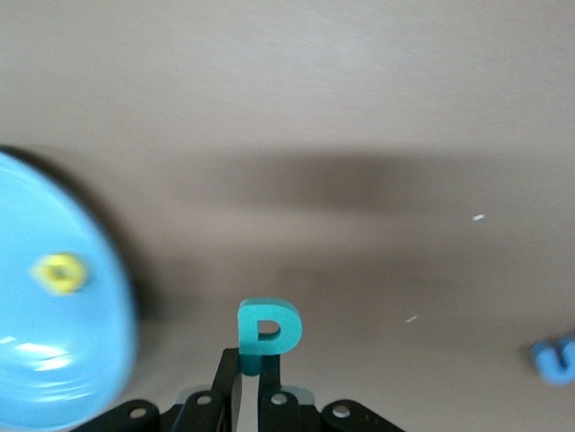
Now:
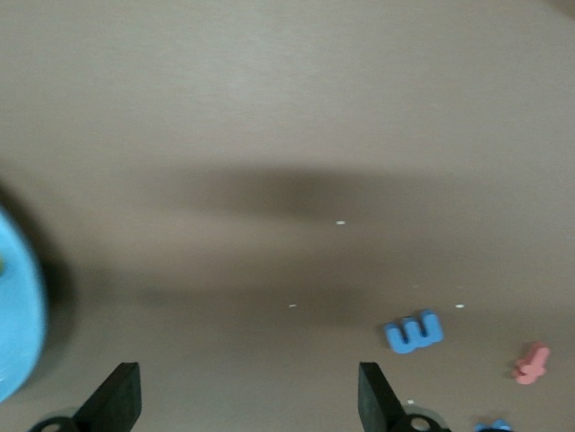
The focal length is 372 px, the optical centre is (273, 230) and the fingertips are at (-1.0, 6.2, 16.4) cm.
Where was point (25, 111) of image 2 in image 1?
[105, 100]
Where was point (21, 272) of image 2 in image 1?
[107, 280]
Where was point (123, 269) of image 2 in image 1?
[210, 276]
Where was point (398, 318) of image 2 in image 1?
[553, 337]
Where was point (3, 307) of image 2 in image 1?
[91, 317]
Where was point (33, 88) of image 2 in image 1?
[113, 73]
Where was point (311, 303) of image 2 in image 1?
[436, 316]
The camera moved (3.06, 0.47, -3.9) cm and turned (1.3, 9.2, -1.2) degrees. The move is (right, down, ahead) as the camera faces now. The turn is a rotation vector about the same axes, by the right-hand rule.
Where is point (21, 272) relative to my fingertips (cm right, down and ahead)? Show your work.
Same point in image 1: (107, 280)
Lens distortion: small
Without the rotation = (107, 280) rotated by (-1.3, -9.2, 1.2) degrees = (27, 289)
Shift in y = 289 - 272 = 17 px
Pixels from centre = 289 - 230 = 59 px
Depth = (focal length * move down - pixels from centre * move ahead) / shift = (372 * 0.47 - 59 * (-3.9)) / 17 = (174.84 - (-230.1)) / 17 = 404.94 / 17 = 23.8 cm
Right of the camera ~ -16.3 cm
Down from the camera ~ 2.7 cm
Offset = (right, down, depth) - fingertips = (-16.3, 2.7, 23.8) - (-1.0, 6.2, 16.4) = (-15.3, -3.5, 7.4) cm
Would closing now pinch that exact spot? no
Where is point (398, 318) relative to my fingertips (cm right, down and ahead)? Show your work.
Same point in image 1: (553, 337)
Lens distortion: small
Without the rotation = (553, 337) rotated by (-1.3, -9.2, 1.2) degrees = (468, 340)
Shift in x = 468 - 398 = 70 px
Pixels from centre = 468 - 273 = 195 px
Depth = (focal length * move right - pixels from centre * move ahead) / shift = (372 * 3.06 - 195 * (-3.9)) / 70 = (1138.32 - (-760.5)) / 70 = 1898.82 / 70 = 27.1 cm
Right of the camera = (x - centre x) * depth / focal length = (398 - 273) * 27.1 / 372 = 9.1 cm
Down from the camera = (y - centre y) * depth / focal length = (318 - 230) * 27.1 / 372 = 6.4 cm
Offset = (right, down, depth) - fingertips = (9.1, 6.4, 27.1) - (-1.0, 6.2, 16.4) = (10.1, 0.2, 10.7) cm
Would closing now pinch that exact spot? no
